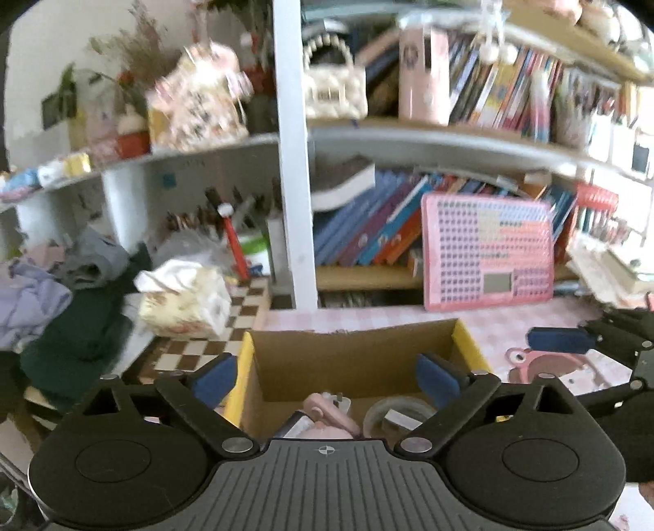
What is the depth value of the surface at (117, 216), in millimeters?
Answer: 542 millimeters
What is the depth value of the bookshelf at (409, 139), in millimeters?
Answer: 549 millimeters
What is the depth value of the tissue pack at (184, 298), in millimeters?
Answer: 385 millimeters
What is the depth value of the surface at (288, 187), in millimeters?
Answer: 458 millimeters
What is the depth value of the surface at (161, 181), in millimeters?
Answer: 716 millimeters
